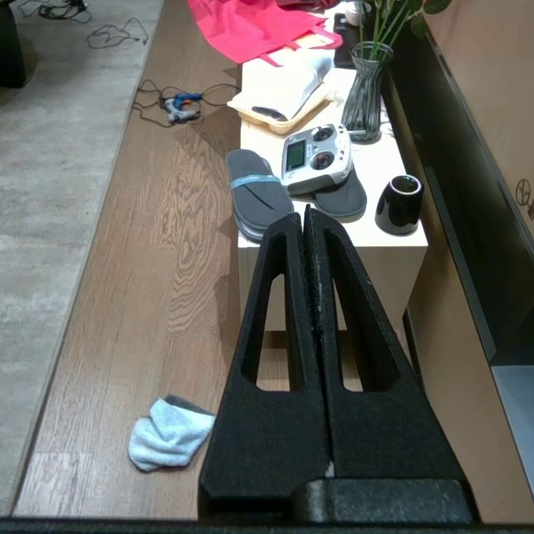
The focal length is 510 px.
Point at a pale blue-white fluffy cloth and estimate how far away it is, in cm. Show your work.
Position in the image: (170, 431)
Edge pixels: (143, 470), (189, 402)
Span in the image = √((189 - 143)² + (470 - 402)²) = 82 px
Actual span ≈ 17.6 cm
Depth = focal length × actual span / span in the image = 510 × 17.6 / 82 = 109.5 cm
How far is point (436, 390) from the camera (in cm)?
112.2
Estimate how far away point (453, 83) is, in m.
1.084
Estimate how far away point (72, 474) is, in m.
1.090
